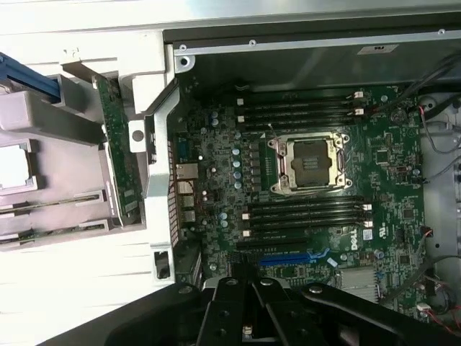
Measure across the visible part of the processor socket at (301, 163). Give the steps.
Actual span ~ 8.4 cm
Edge pixels: (277, 165), (344, 161)
Span in the image = sqrt((344 - 277)**2 + (165 - 161)**2) = 67 px
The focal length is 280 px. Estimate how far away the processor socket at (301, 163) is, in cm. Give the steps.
Depth = focal length * actual span / span in the image = 280 * 8.4 / 67 = 35.1 cm
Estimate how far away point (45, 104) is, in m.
0.249
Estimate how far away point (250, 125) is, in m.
0.351
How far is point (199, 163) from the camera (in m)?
0.354
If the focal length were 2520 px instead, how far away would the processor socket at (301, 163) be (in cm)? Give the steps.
Depth = focal length * actual span / span in the image = 2520 * 8.4 / 67 = 315.9 cm
